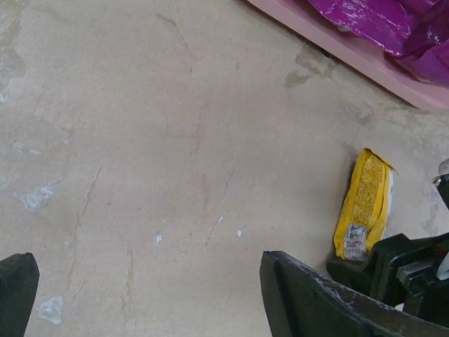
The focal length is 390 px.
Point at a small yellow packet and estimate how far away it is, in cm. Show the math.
Location: (359, 231)
Edges: (344, 200), (389, 214)
Span in pixels = √((389 − 344)² + (214 − 200)²) = 47 px
Real span ≈ 4.4 cm
Distance from the camera = focal length × real span / span in pixels = 390 × 4.4 / 47 = 36.5 cm
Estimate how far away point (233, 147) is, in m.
0.313
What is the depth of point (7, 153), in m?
0.234
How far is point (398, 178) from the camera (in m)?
0.414
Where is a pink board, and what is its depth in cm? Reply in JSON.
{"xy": [306, 23], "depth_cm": 32.3}
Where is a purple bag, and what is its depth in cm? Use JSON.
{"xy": [442, 21], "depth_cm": 32.0}
